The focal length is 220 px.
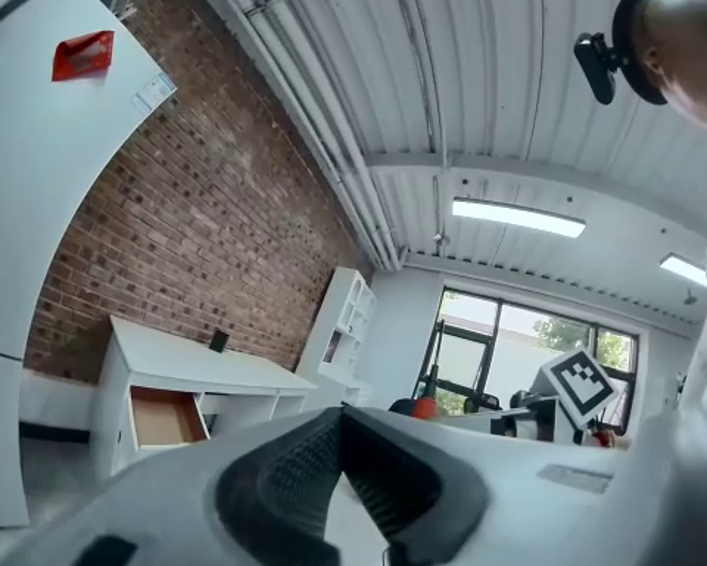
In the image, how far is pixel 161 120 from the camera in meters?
0.785

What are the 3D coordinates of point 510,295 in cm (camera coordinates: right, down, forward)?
(238.1, 15.8, 304.8)

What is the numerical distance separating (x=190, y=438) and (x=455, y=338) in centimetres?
346.3

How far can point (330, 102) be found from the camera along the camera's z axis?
132.9cm

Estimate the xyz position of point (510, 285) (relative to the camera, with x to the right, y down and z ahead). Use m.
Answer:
(2.285, 0.003, 2.933)

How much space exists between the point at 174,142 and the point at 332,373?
233.3cm

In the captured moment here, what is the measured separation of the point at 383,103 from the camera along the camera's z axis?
5.257 feet

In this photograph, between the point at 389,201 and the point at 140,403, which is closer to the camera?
the point at 140,403

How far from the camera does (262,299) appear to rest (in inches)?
67.18

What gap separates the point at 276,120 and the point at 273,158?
1.017 ft

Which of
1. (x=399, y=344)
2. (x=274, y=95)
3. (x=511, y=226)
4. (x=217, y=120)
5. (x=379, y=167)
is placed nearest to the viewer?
(x=217, y=120)

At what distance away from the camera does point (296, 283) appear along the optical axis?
2.064 meters

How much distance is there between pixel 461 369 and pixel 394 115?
3291mm

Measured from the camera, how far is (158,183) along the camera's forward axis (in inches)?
34.35

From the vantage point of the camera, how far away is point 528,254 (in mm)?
2554

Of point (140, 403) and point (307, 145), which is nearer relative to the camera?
point (140, 403)

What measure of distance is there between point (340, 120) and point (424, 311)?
2691 mm

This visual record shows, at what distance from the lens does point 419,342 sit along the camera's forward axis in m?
3.104

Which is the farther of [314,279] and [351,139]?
[314,279]

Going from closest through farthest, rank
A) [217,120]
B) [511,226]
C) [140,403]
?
[140,403] → [217,120] → [511,226]

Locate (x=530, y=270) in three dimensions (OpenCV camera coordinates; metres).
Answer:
(2.558, -0.215, 2.802)

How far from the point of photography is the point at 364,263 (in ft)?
11.094

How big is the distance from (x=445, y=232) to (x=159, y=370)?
312.6cm
